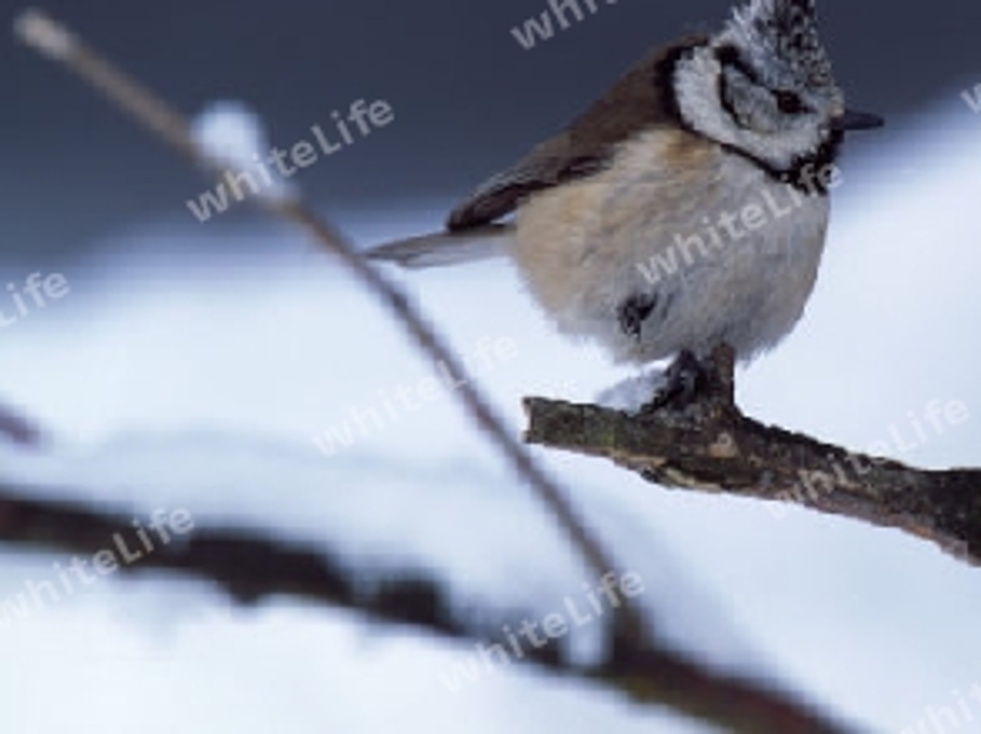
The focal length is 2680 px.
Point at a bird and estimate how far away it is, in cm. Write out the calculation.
Pixel: (675, 188)
Edge pixels: (542, 308), (829, 61)
Apparent size = sqrt((829 - 542)^2 + (308 - 61)^2) = 379 px
True size ≈ 7.5 cm
Distance from the camera = focal length * true size / apparent size = 2680 * 7.5 / 379 = 53.0 cm
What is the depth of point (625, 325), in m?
0.524
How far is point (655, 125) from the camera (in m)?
0.550
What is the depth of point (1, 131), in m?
0.707
